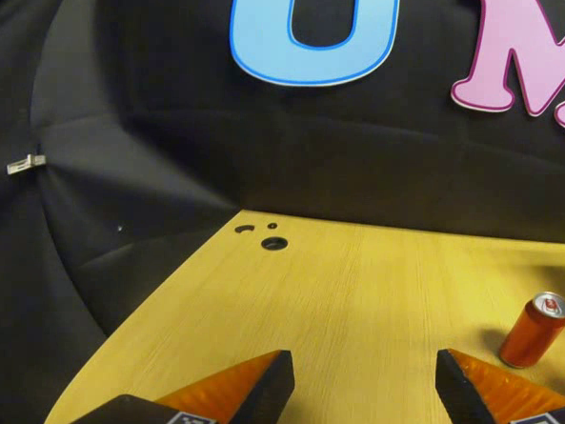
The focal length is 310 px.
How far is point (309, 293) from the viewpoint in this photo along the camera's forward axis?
0.480 metres

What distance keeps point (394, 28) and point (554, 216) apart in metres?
0.566

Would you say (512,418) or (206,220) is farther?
(206,220)

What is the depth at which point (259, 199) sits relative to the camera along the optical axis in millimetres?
688

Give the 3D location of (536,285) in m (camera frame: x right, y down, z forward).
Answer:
(0.486, 0.166, 0.425)

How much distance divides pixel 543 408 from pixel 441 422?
0.265 m

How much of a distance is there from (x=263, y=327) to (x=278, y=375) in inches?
11.75

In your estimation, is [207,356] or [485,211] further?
[485,211]

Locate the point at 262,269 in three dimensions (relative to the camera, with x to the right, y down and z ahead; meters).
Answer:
(-0.039, 0.117, 0.551)

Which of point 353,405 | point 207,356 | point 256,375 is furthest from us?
point 207,356

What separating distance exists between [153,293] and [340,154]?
0.448 metres

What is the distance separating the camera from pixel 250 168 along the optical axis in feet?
2.114

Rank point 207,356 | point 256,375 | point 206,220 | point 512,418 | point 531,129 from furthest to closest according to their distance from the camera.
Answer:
point 206,220, point 531,129, point 207,356, point 256,375, point 512,418

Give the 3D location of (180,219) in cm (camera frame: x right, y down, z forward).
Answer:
(-25.5, 1.9, 73.0)

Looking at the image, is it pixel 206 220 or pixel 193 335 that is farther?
pixel 206 220

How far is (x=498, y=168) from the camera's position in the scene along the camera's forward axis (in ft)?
1.565

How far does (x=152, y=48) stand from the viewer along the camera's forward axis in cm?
51.9

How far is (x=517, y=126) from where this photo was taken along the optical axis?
416 millimetres

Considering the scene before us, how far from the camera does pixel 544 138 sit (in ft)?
1.323

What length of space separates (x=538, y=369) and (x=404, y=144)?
1.620 ft

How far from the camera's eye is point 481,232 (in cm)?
57.2

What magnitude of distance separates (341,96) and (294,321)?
0.429 meters

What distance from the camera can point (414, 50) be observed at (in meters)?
0.415
